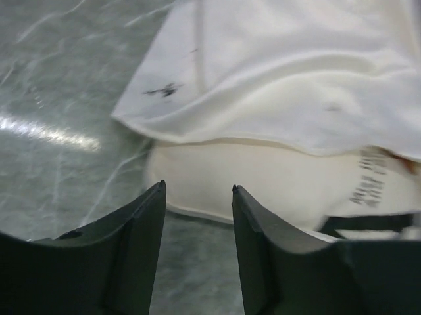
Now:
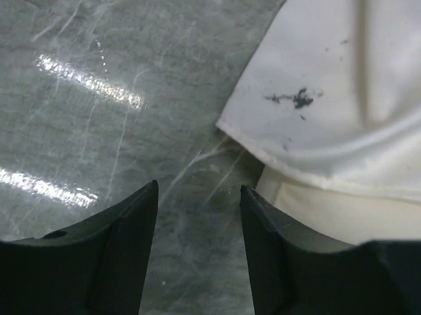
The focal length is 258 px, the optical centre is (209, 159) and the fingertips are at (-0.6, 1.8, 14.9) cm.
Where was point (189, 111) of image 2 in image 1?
[111, 128]
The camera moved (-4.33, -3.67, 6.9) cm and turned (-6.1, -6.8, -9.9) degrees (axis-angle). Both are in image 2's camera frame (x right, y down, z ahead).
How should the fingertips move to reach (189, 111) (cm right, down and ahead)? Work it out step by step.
Same point in image 1: (111, 128)
Lens distortion: small
With the camera's turn undone = (111, 128) rotated by (6.1, 6.8, 9.9) degrees = (152, 88)
Disparity in x = 152 - 189 = -37 px
Pixels from centre = 152 - 209 = -57 px
Depth = (focal length · move right - pixels from centre · move ahead) / disparity = (258 · (-4.33) - (-57) · 6.9) / (-37) = (-1117.14 - (-393.3)) / (-37) = -723.84 / (-37) = 19.6 cm
Right of the camera = (x - centre x) · depth / focal length = (189 - 209) · 19.6 / 258 = -1.5 cm
Down from the camera = (y - centre y) · depth / focal length = (111 - 159) · 19.6 / 258 = -3.6 cm
Offset = (right, down, depth) - fingertips = (-1.5, -3.6, 19.6) - (-0.6, 1.8, 14.9) = (-0.9, -5.4, 4.7) cm
If I closed now, would that point be between the fingertips? no
